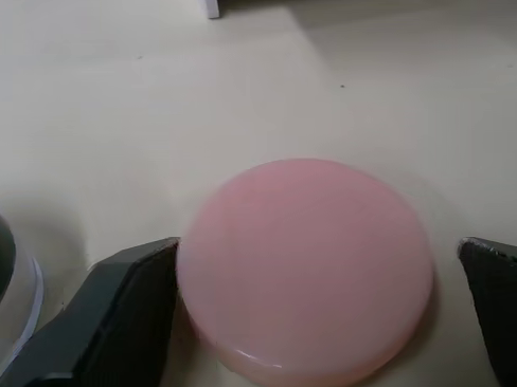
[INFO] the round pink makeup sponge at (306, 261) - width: 5 cm
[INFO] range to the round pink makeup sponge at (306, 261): 9 cm
